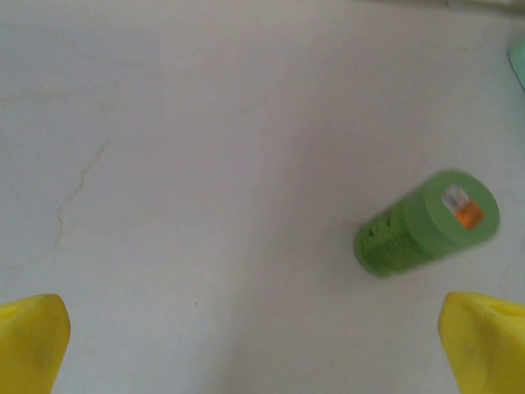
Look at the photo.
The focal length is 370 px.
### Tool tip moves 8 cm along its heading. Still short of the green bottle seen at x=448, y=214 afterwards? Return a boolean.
True

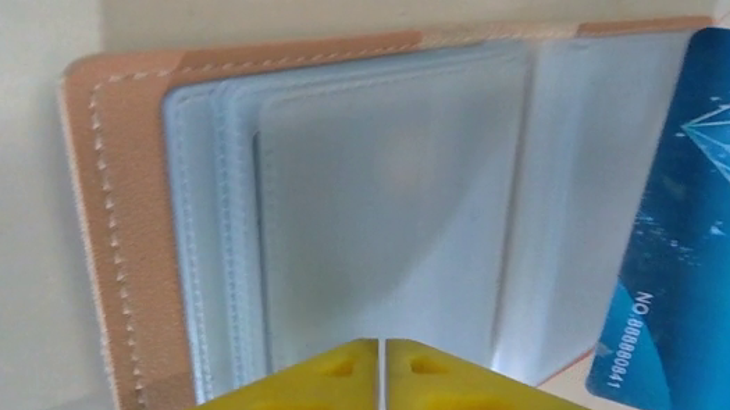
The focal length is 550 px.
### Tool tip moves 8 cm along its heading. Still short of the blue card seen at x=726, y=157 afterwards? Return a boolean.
False

